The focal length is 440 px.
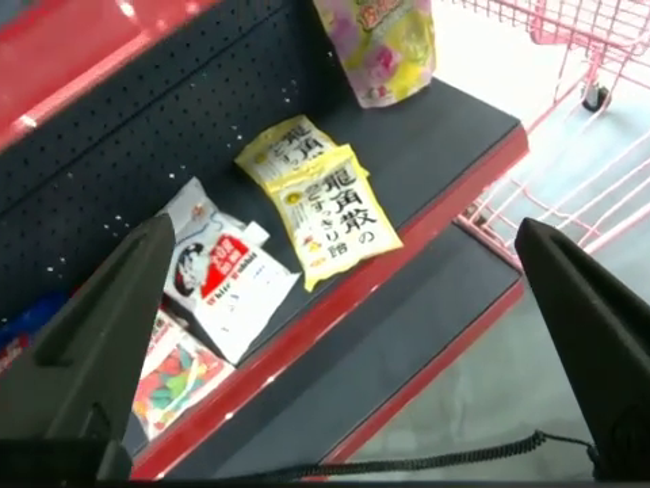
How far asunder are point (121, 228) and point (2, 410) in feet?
2.111

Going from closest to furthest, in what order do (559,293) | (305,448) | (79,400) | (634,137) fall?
(79,400)
(559,293)
(305,448)
(634,137)

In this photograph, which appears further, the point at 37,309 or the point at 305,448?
the point at 305,448

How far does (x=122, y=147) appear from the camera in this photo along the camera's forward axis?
1.961 feet

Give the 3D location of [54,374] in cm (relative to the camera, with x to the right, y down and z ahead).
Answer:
(-4.6, 2.2, 7.5)

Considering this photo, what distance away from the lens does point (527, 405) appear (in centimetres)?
91.1

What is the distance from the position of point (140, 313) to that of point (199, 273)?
481 mm

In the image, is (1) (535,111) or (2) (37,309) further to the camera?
(1) (535,111)

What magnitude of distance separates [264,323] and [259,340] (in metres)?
0.022

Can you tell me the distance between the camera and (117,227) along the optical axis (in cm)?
65.3

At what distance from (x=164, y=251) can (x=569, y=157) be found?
123.7 centimetres

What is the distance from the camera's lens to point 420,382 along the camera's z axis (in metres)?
0.895

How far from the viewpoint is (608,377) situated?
8.9 centimetres

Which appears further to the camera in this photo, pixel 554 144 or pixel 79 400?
pixel 554 144

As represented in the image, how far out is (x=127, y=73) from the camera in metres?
0.551

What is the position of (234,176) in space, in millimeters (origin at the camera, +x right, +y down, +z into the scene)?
(-142, -104, 698)

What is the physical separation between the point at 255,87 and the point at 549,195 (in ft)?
2.603

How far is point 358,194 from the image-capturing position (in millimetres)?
596

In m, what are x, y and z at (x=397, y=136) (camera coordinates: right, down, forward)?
(0.107, -0.158, 0.668)

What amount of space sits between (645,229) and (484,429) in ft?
1.962

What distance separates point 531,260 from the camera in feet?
0.401

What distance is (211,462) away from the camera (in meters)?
0.861

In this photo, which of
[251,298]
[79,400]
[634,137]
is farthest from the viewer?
[634,137]
